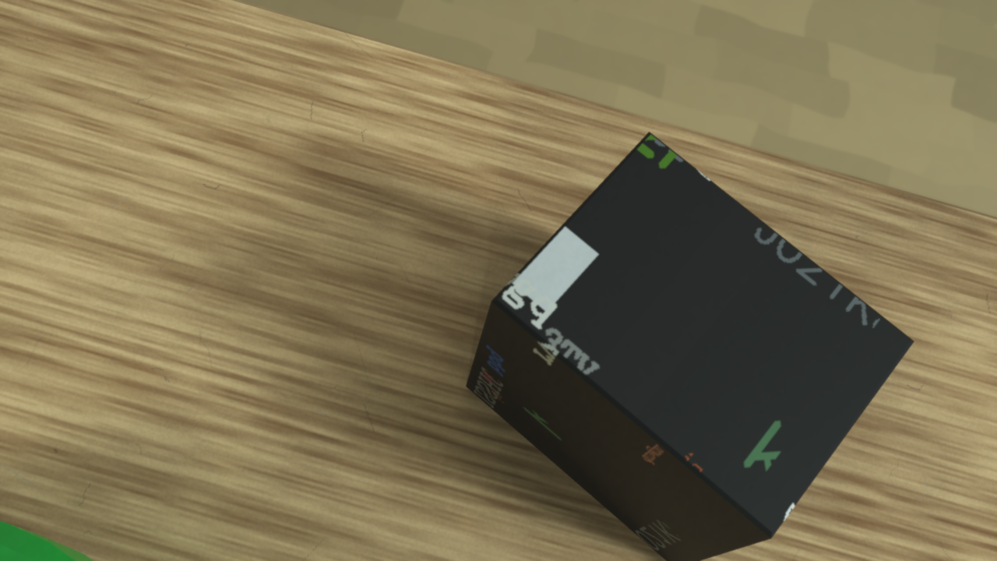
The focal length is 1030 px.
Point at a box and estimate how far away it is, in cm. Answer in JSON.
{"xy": [681, 358], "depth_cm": 20.0}
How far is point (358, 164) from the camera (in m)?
0.284
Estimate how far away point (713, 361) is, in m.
0.201
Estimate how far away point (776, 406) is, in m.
0.199
